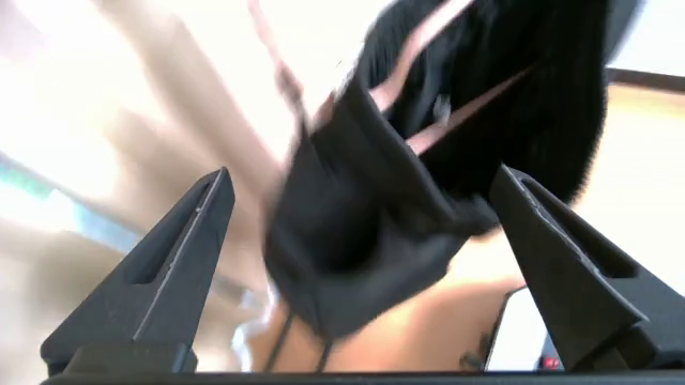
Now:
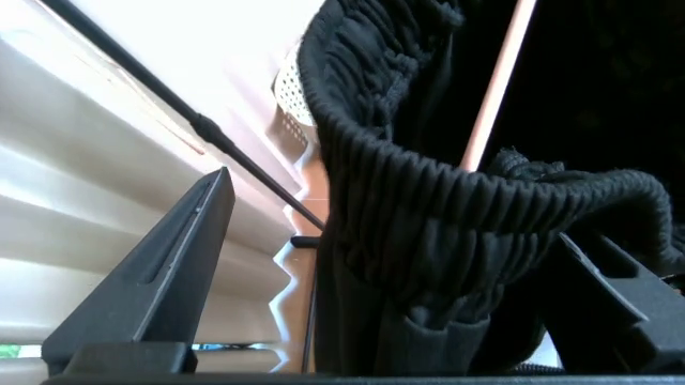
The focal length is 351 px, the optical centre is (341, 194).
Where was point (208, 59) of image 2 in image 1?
[283, 32]
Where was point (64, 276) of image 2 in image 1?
[117, 180]
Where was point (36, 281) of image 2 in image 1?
[97, 175]
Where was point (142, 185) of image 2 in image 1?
[198, 124]
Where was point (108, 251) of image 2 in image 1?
[157, 172]
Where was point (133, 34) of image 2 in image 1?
out of view
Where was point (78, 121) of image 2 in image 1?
[170, 49]
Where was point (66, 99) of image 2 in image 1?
[169, 27]
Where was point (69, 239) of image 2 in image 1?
[132, 148]
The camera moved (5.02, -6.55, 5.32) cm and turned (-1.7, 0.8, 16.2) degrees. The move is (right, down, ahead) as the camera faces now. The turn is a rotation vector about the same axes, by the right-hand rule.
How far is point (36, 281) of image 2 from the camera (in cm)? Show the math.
Match in image 1: (97, 175)
Lens distortion: small
Corrected for the turn = (97, 175) rotated by (1.7, -0.8, -16.2) degrees = (93, 235)
Shift in x = 93 - 36 = 57 px
Pixels from centre = 93 - 341 = -248 px
Depth = (focal length * move right - pixels from centre * move ahead) / shift = (351 * 5.02 - (-248) * 5.32) / 57 = (1762.02 - (-1319.36)) / 57 = 3081.38 / 57 = 54.1 cm
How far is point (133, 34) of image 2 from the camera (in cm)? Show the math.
Match in image 1: out of view, so can't triangulate
Depth by eye ~ 68.9 cm
